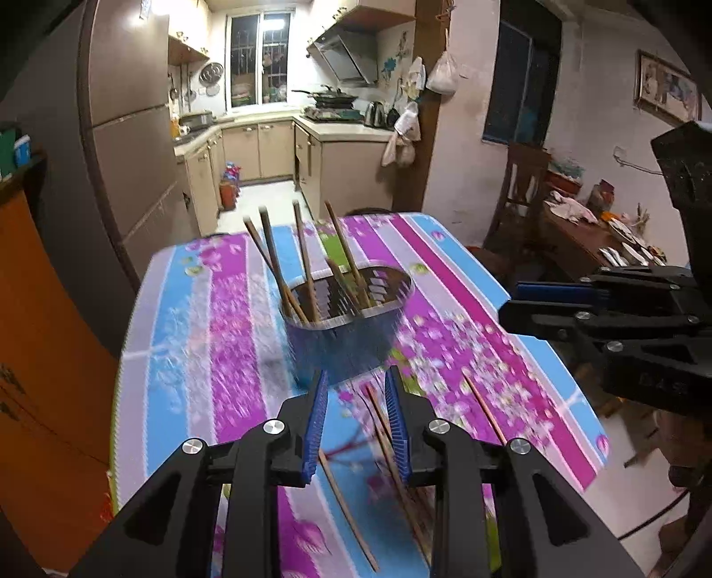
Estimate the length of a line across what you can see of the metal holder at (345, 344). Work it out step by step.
Physical size ≈ 12.9 cm
Edge pixels: (287, 335), (401, 314)
Apparent size = √((401 − 287)² + (335 − 314)²) = 116 px
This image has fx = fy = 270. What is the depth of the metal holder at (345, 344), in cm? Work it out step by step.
Distance from the camera = focal length × physical size / apparent size = 270 × 12.9 / 116 = 30.0 cm
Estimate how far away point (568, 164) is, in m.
1.364
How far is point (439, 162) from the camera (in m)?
1.398
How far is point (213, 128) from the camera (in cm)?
202.7
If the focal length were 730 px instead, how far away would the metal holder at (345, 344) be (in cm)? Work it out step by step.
Distance from the camera = focal length × physical size / apparent size = 730 × 12.9 / 116 = 81.2 cm
